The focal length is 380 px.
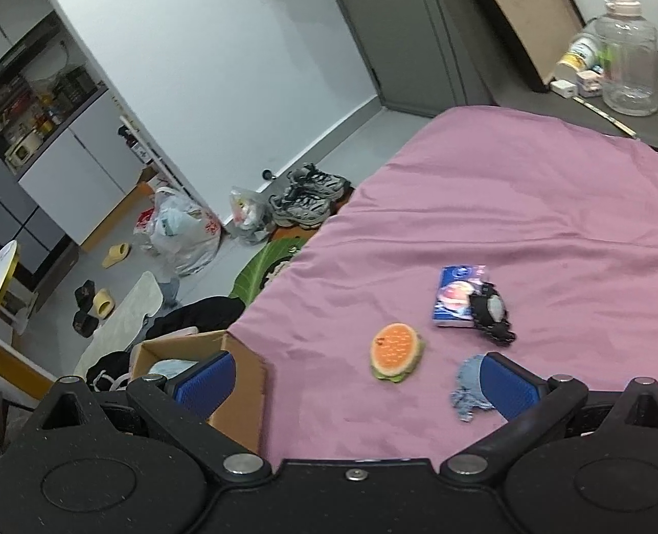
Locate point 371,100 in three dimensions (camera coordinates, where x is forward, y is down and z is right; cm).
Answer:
(158.9, -74.5, 18.1)

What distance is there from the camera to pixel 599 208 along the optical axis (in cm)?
37.2

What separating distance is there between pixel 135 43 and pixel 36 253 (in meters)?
2.185

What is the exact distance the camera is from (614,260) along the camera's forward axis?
0.323 m

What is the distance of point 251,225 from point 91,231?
1510 mm

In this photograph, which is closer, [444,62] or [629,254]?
[629,254]

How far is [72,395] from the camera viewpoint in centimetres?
7.4

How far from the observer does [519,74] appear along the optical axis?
620 mm

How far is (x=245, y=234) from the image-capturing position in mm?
1404

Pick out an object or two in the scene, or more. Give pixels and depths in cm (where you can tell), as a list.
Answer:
- blue-grey fabric scrap (469, 388): 32.6 cm
- pink bedsheet (576, 212): 38.5 cm
- burger-shaped plush (395, 352): 37.7 cm
- black wristwatch (490, 312): 34.8 cm
- blue tissue pack (456, 301): 38.7 cm
- clear jug (627, 64)

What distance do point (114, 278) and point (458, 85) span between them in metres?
1.818

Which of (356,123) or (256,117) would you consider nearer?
(256,117)

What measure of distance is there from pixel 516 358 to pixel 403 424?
12.9cm

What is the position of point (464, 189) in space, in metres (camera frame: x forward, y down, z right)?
(0.485, -0.104, 0.181)

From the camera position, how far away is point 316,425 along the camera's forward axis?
0.395 metres

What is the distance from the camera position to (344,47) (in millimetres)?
1401

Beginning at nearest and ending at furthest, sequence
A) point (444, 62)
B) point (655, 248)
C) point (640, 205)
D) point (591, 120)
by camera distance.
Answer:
point (655, 248), point (640, 205), point (591, 120), point (444, 62)

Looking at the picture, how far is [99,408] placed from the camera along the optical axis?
0.229 ft
